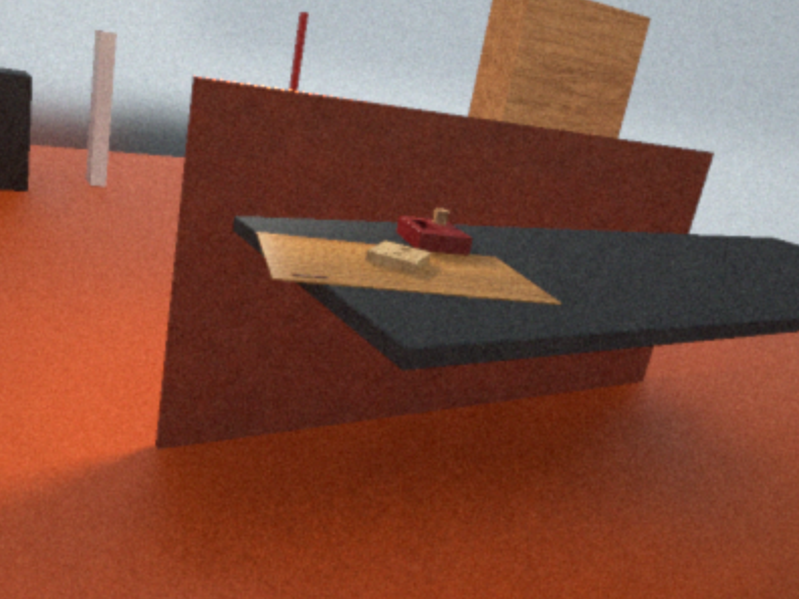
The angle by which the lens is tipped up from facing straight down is 72°.
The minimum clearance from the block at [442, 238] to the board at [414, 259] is 0.05 m.
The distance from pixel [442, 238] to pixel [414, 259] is 0.14 m.
